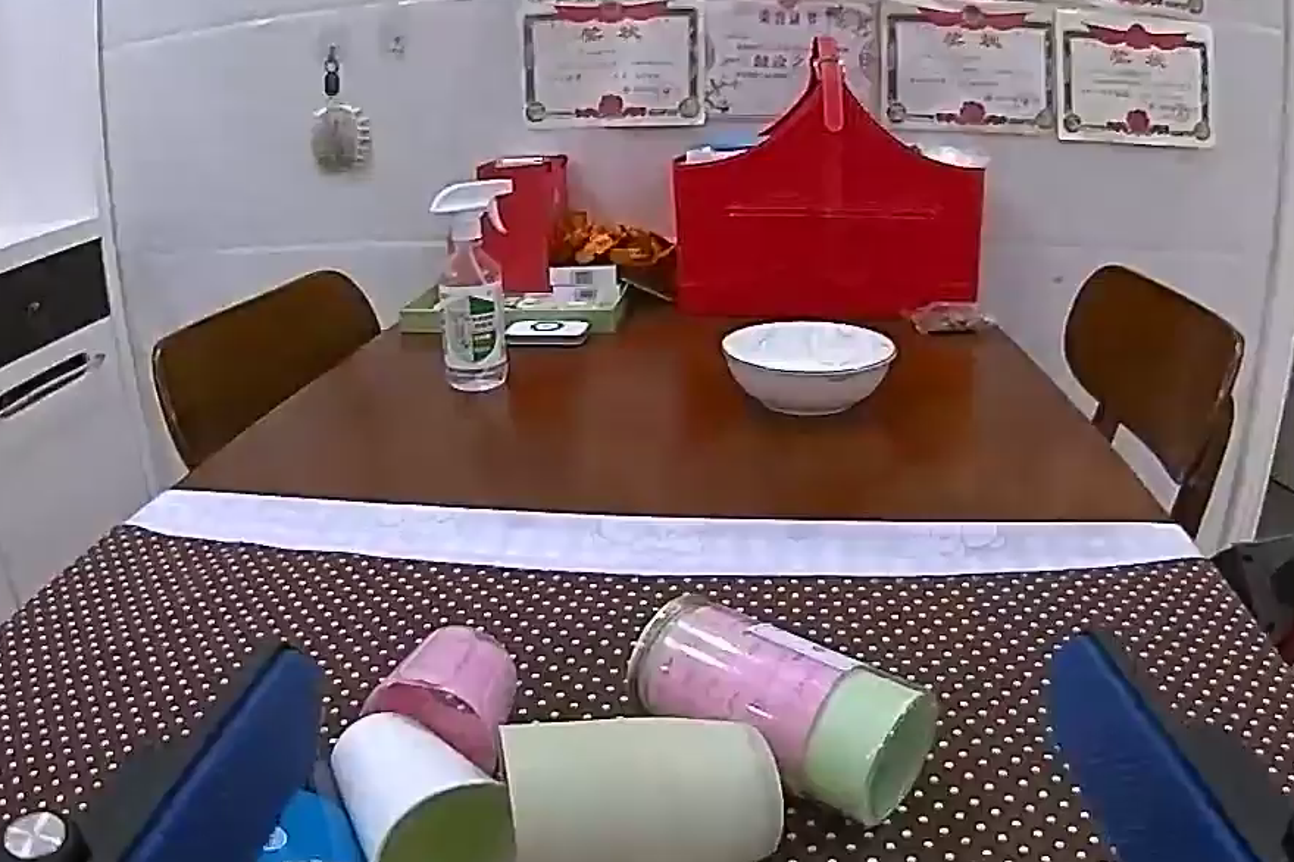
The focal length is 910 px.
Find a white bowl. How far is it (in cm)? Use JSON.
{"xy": [791, 384], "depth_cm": 84.0}
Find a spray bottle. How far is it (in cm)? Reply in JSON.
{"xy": [472, 284], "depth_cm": 93.6}
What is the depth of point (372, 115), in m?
1.387
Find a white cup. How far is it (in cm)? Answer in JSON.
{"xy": [431, 823], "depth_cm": 31.4}
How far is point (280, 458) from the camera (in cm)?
78.6
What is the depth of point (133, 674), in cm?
46.3
